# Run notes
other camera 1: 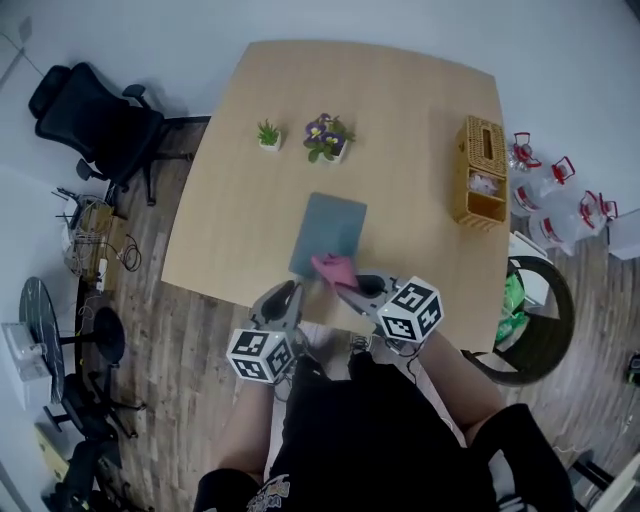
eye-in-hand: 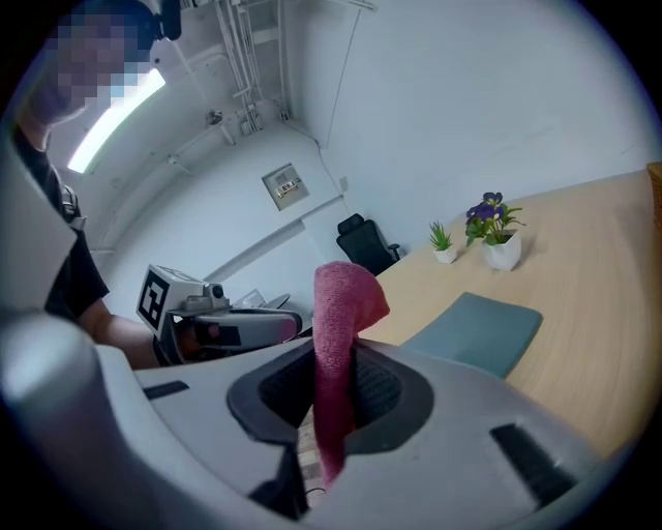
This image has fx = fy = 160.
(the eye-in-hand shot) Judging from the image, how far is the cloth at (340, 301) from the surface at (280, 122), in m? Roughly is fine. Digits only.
3.1
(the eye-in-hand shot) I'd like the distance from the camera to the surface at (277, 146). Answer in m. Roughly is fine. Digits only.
2.0
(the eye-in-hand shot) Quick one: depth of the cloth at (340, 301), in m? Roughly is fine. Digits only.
0.1
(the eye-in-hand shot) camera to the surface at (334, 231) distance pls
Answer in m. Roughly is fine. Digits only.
2.2
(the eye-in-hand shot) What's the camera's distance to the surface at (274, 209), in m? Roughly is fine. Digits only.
2.0
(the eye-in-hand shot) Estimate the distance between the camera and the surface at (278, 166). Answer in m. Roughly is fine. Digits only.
2.0
